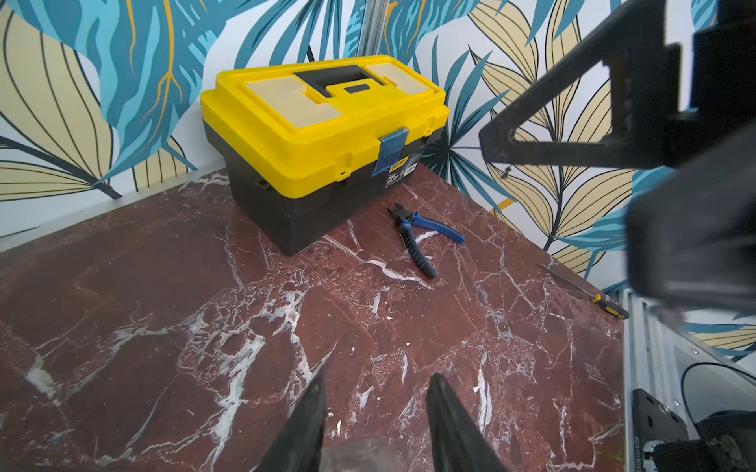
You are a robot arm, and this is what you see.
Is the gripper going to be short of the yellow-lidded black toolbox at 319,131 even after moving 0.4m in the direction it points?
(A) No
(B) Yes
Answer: (A) No
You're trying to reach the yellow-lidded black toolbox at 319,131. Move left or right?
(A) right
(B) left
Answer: (B) left
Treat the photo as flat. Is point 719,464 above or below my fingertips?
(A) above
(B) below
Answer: (B) below
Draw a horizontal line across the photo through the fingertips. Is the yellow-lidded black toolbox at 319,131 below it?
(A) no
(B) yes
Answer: (A) no
